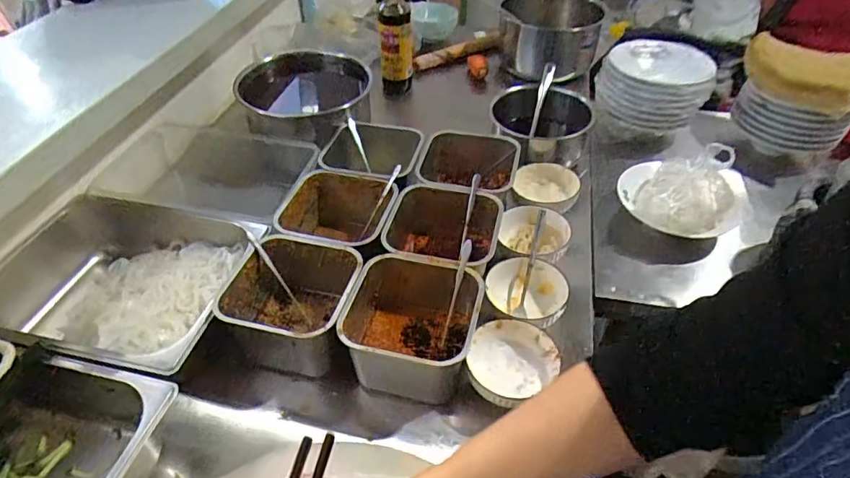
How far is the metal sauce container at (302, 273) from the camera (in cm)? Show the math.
Edge pixels: (233, 276), (342, 303)
True size ~ 15.1 cm
Size in the image = sqrt((342 - 233)**2 + (303 - 276)**2) = 112 px
Focal length ~ 520 px
Depth = focal length * true size / size in the image = 520 * 15.1 / 112 = 70.1 cm
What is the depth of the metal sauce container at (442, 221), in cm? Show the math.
Edge pixels: (386, 220), (497, 241)
True size ~ 17.1 cm
Size in the image = sqrt((497 - 386)**2 + (241 - 220)**2) = 113 px
Depth = focal length * true size / size in the image = 520 * 17.1 / 113 = 78.7 cm
